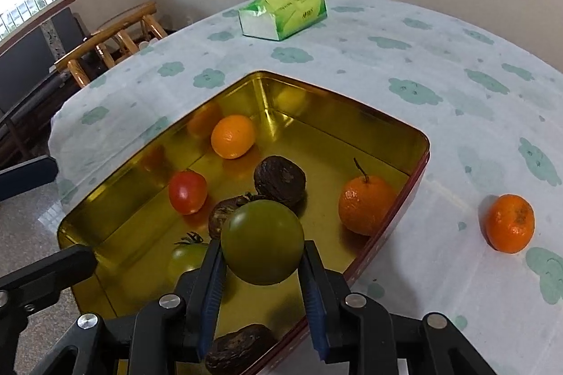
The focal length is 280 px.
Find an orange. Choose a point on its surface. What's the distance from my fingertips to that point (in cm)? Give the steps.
Where the fingertips would meet: at (263, 254), depth ≈ 12.9 cm
Orange: at (234, 134), depth ≈ 22.8 cm
Ahead = object depth − fingertip depth = 22.8 − 12.9 = 9.9 cm
Right of the fingertips ≈ -2.3 cm
Down from the fingertips ≈ -7.2 cm
Distance = √(ahead² + right² + down²) = √(9.9² + (-2.3)² + (-7.2)²) = 12.5 cm
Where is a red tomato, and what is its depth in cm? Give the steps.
Position in the image: (186, 189)
Edges: (188, 170), (188, 214)
Span in the image = 214 − 170 = 44 px
Real span ≈ 3.4 cm
Distance = focal length × real span ÷ span in the image = 280 × 3.4 ÷ 44 = 21.6 cm
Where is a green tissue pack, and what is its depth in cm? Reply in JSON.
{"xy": [294, 6], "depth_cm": 38.2}
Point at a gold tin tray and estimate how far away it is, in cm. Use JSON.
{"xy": [128, 220], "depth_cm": 22.6}
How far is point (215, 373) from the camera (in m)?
0.111
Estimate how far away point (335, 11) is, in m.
0.465
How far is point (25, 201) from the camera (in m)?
1.353
